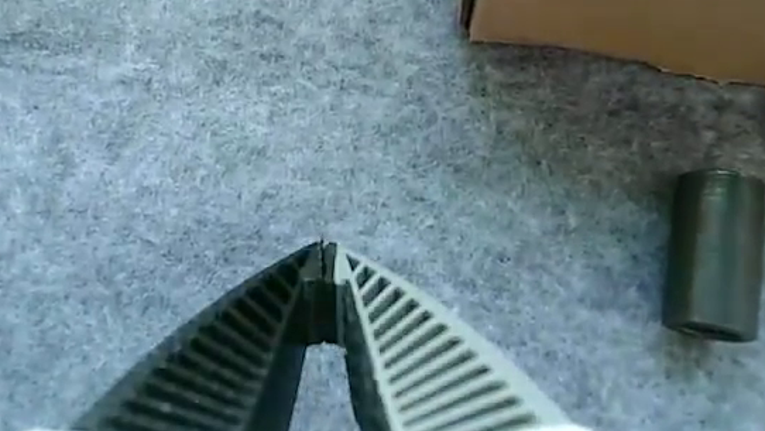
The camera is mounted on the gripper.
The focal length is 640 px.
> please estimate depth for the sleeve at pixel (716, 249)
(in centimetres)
12.9 cm
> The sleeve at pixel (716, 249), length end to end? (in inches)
1.4 in
